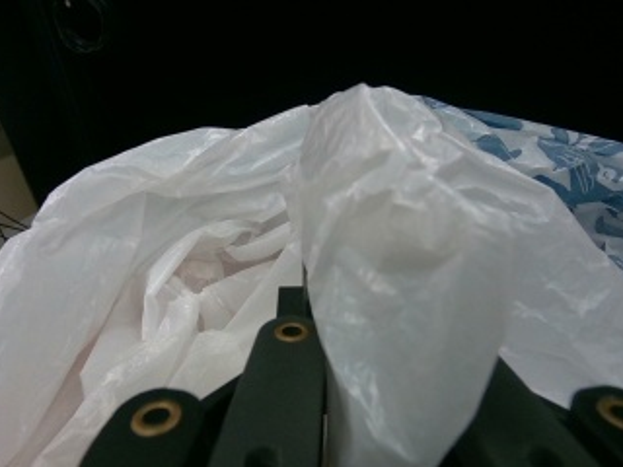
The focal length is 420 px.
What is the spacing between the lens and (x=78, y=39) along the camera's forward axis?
110.9 centimetres

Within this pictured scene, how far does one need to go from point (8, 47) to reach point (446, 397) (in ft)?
4.620

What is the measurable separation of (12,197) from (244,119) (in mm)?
955

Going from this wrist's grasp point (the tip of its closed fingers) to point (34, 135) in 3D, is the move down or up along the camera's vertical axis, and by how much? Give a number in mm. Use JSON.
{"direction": "up", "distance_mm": 293}

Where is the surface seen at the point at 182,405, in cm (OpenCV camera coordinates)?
(-2.0, 2.6, 6.4)

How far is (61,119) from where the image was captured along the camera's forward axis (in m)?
1.235

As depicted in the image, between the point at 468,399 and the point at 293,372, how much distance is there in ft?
0.088

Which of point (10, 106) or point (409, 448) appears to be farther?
point (10, 106)

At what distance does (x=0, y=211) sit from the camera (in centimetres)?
144.1

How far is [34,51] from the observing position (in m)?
1.126

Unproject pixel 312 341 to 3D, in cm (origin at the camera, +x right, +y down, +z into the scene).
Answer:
(0.0, 2.0, 7.7)

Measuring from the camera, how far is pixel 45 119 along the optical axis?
1210 mm

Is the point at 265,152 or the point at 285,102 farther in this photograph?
the point at 285,102

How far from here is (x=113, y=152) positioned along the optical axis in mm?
1310

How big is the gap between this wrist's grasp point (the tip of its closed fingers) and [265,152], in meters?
0.110

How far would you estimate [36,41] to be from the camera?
3.654 feet

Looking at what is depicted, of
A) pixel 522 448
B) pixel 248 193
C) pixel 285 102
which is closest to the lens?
pixel 522 448

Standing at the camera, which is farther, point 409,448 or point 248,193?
point 248,193

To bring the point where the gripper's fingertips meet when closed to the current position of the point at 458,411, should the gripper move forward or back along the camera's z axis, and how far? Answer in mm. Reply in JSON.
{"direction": "back", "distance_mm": 54}

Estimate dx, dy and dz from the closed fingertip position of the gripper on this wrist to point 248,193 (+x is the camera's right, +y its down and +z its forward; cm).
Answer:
(-3.9, -2.7, 8.9)

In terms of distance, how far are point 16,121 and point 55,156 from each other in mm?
138

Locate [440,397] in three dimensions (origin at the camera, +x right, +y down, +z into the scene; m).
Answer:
(0.018, 0.024, 0.060)

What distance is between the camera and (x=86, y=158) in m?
1.277

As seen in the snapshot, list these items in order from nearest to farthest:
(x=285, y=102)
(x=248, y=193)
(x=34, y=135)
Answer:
(x=248, y=193), (x=285, y=102), (x=34, y=135)

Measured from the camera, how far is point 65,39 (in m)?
1.103

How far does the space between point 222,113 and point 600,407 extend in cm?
117.1
